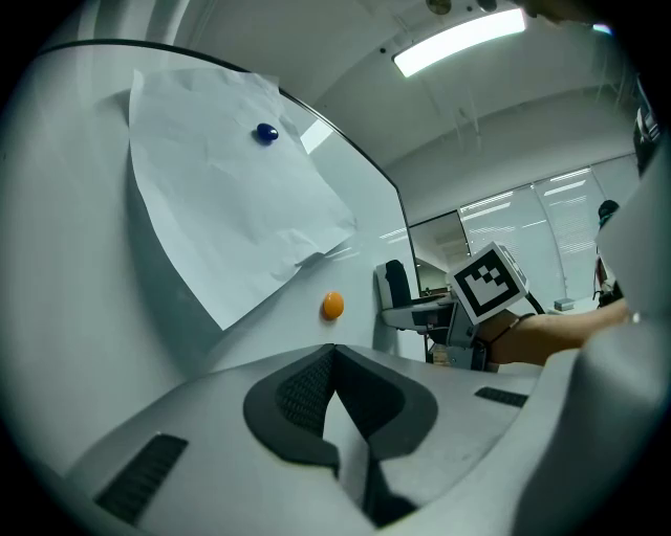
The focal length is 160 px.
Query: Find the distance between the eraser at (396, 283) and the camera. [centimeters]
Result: 24.5
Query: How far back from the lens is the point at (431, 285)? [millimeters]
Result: 2661
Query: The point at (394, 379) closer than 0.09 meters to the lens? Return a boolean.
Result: True
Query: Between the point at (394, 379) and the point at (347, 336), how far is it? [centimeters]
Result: 13.2
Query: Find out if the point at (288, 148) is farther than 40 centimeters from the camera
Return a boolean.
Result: False
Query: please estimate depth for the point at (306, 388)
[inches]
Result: 2.9
